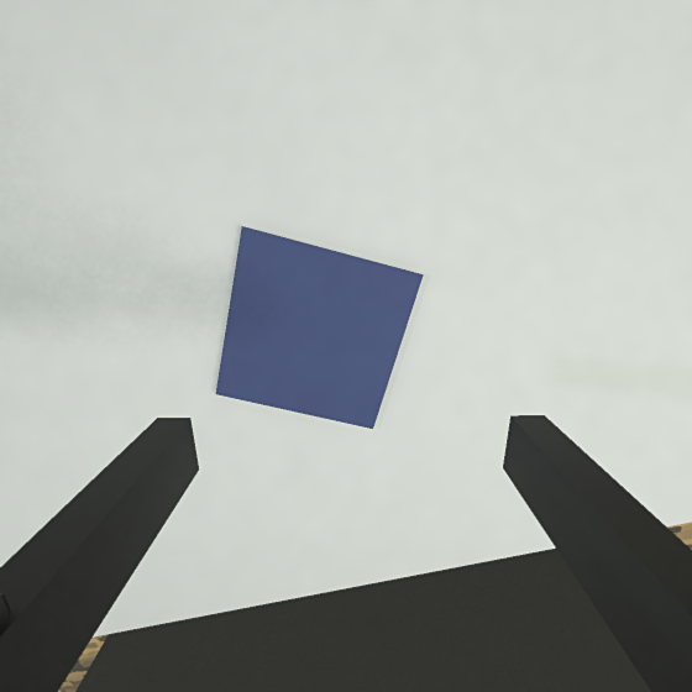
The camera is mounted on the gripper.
Q: Work out how far the point at x=508, y=619 is from the camera's viewpoint.
A: 485 millimeters
Q: Of the two, the point at x=486, y=361 and the point at x=321, y=549, which one is farther back?
A: The point at x=321, y=549
Q: Need depth of the tile @ x=313, y=329 from the camera.
A: 188 millimeters
Q: Camera-wise, the point at x=552, y=148 or the point at x=434, y=412, which is closer?
A: The point at x=552, y=148
Q: Is the point at x=550, y=265 more distant from the camera than 100 millimeters? Yes or no?
A: Yes
Q: In three-dimensional space, how far apart are the tile @ x=313, y=329 and the point at x=591, y=450?
A: 192 millimeters
